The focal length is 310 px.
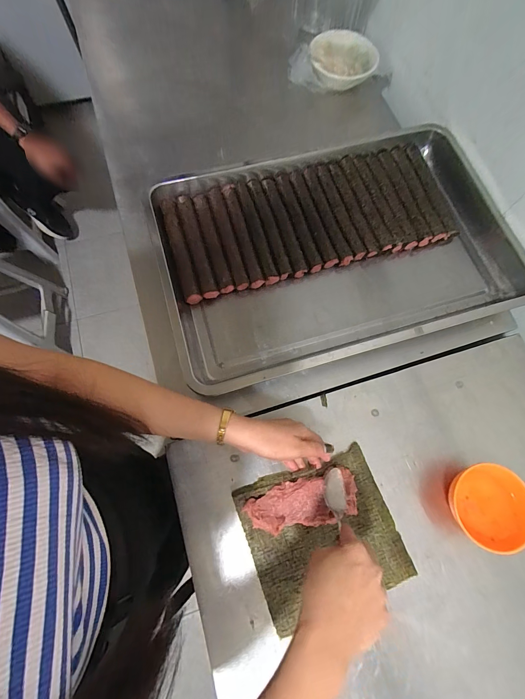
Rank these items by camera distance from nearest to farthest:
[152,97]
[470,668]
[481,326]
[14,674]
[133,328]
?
[14,674] < [470,668] < [481,326] < [152,97] < [133,328]

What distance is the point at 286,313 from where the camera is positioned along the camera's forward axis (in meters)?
0.521

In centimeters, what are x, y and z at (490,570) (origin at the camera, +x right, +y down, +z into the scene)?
(30.6, 29.6, 41.3)

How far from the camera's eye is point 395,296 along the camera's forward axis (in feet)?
1.746

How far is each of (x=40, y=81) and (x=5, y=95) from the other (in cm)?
30.8

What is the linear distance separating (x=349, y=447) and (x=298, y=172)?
0.481 metres

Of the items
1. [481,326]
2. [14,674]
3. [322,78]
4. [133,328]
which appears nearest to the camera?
[14,674]

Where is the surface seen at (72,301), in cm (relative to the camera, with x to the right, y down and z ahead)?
(-85.3, -21.7, 138.3)

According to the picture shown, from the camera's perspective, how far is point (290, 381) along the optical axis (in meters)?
0.482

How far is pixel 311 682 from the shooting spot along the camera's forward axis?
233 mm

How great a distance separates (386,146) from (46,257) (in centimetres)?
145.1

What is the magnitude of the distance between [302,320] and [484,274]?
338 millimetres

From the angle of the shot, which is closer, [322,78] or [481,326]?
[481,326]

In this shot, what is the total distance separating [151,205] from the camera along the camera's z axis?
1.741 ft

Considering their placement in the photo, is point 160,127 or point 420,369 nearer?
point 420,369

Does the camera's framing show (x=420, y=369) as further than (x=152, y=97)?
No

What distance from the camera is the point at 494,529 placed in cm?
41.2

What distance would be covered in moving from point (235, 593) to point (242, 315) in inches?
15.49

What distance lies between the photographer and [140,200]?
54.0 cm

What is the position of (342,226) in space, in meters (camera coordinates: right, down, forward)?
(0.139, -0.214, 0.536)

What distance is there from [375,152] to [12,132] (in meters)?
1.002

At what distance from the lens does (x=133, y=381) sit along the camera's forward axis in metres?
0.336

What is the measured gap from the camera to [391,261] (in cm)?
55.9
